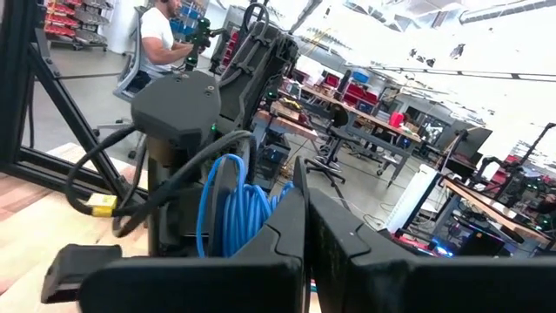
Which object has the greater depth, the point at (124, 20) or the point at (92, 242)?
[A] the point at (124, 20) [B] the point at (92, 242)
A
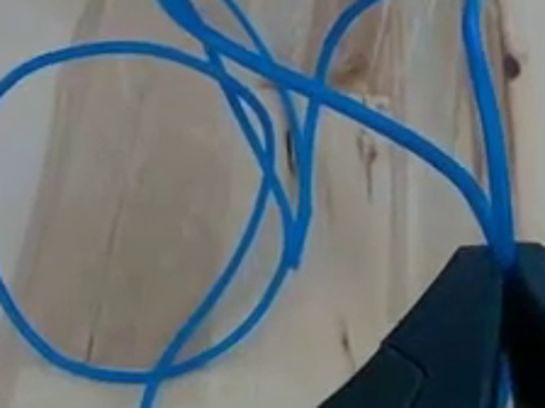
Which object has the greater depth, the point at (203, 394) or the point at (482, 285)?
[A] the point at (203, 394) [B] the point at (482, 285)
A
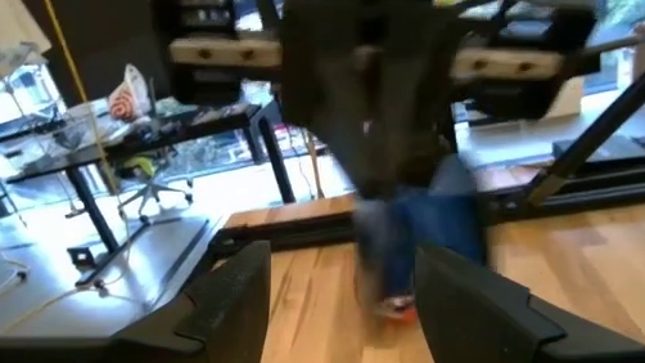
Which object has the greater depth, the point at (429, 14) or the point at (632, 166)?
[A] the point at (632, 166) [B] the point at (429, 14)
A
